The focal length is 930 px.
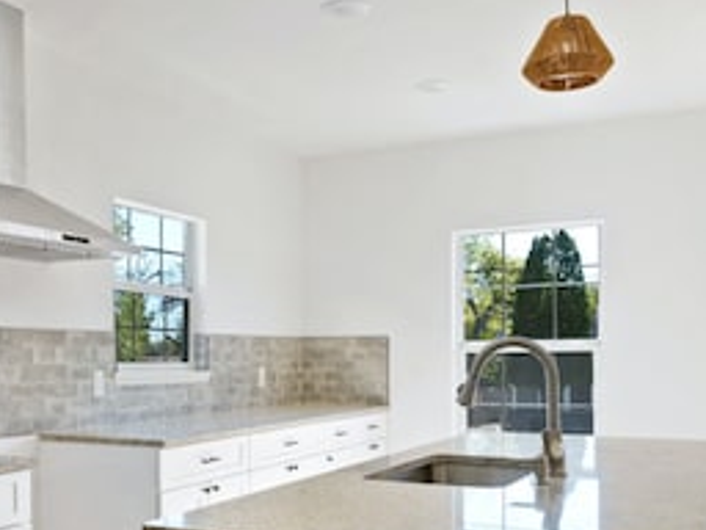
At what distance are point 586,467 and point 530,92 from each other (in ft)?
9.03

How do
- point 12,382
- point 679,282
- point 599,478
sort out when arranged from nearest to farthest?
point 599,478 → point 12,382 → point 679,282

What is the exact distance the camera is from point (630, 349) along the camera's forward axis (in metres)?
5.44

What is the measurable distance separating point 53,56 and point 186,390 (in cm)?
181

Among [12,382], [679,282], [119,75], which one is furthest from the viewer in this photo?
[679,282]

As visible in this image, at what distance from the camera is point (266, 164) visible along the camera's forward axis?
229 inches

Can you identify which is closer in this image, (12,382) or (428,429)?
(12,382)

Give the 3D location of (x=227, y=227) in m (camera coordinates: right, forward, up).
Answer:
(-0.73, 5.31, 0.21)

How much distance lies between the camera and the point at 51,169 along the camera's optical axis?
3.87m

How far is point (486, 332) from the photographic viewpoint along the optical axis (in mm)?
5837

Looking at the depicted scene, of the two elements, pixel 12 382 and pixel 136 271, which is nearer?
pixel 12 382

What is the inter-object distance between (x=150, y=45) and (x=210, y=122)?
1183 millimetres

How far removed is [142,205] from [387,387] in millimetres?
2159

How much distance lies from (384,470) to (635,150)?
358 cm

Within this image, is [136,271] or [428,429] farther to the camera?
[428,429]

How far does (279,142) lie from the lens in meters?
5.80

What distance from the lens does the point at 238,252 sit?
5.41 meters

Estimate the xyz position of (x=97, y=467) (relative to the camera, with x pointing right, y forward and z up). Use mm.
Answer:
(-1005, 3496, -798)

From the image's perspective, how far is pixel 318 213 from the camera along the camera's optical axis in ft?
20.4

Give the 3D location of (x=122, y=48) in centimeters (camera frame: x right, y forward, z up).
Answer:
(-100, 397, 93)

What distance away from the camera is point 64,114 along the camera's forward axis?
3990 millimetres

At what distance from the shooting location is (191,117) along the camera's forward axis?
4964mm

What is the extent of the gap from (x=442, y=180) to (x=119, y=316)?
2364 mm
